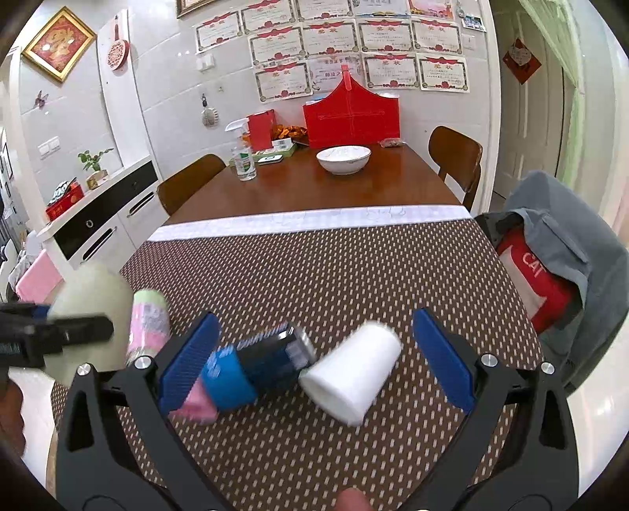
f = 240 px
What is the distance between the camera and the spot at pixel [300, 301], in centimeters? 34.1 centimeters
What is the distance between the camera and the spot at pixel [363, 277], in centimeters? 36.1 centimeters
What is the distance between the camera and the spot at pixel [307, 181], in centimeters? 70.6 centimeters
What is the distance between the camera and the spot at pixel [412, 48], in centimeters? 83.0 centimeters
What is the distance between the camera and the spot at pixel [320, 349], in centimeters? 27.3 centimeters
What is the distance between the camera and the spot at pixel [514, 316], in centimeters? 23.8 centimeters
